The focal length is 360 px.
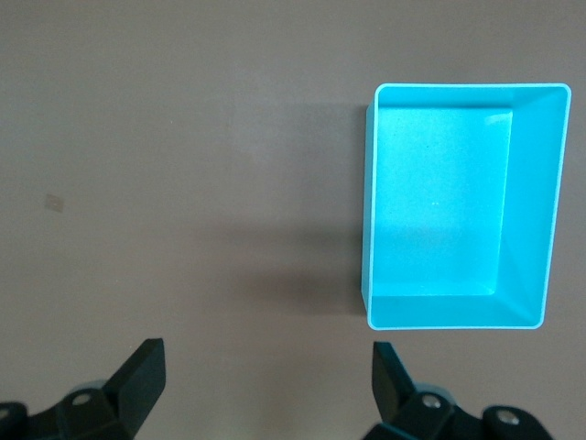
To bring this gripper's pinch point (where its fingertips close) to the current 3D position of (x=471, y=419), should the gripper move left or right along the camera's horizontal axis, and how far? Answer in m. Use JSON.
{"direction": "right", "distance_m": 0.063}

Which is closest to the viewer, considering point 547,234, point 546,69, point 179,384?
point 547,234

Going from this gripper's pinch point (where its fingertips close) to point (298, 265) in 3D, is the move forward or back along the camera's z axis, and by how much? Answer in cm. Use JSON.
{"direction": "forward", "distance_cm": 40.7}

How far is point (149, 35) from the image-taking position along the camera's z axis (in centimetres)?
52.1

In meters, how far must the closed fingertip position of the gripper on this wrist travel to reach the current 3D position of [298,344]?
0.450

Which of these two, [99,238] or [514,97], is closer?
[514,97]

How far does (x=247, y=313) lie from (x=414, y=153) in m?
0.367

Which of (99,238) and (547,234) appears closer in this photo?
(547,234)

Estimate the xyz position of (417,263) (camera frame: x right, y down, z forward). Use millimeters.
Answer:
(197, 68, 569)

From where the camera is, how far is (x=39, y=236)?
1.852 feet

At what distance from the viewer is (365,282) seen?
515 mm

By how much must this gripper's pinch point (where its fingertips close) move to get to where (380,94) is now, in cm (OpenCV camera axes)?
(12.5, -22.9, 30.9)

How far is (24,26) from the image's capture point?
52.0cm

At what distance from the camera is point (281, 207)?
1.829ft

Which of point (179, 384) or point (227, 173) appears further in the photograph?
point (179, 384)

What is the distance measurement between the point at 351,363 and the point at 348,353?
1.9 cm

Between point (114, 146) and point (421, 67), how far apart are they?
482 mm

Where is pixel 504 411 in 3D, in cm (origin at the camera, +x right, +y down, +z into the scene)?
(5.8, 5.3, 9.8)

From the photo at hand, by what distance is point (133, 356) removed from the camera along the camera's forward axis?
132 millimetres

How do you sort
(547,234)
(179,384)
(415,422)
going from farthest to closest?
1. (179,384)
2. (547,234)
3. (415,422)

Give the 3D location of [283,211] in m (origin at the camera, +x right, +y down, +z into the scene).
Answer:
(-0.019, -0.016, 0.558)

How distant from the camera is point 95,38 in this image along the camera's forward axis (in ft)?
1.712

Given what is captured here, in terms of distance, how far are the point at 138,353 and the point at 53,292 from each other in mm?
561

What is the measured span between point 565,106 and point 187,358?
66.0 centimetres

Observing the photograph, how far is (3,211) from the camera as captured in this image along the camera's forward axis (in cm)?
55.9

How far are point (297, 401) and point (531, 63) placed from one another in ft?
2.141

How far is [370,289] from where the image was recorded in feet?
1.575
